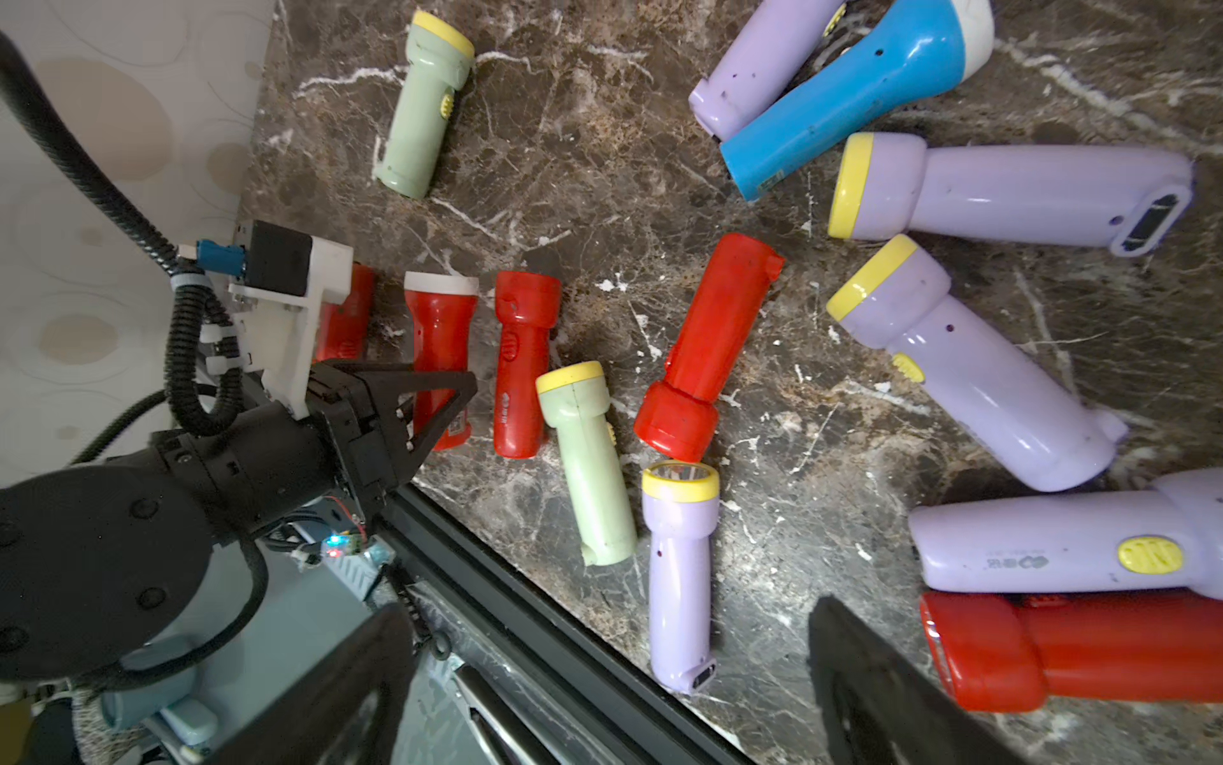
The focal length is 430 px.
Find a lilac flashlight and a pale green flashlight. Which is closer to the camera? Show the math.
Lilac flashlight: at (677, 484), depth ≈ 23.6 cm
Pale green flashlight: at (439, 49), depth ≈ 31.6 cm
Comparison: 23.6 < 31.6
Closer: lilac flashlight
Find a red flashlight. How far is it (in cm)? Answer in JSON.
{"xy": [677, 418], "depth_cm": 23.8}
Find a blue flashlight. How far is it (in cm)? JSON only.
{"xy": [927, 46], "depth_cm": 18.6}
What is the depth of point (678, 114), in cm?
27.7
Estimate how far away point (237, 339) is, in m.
0.212
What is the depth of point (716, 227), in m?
0.268
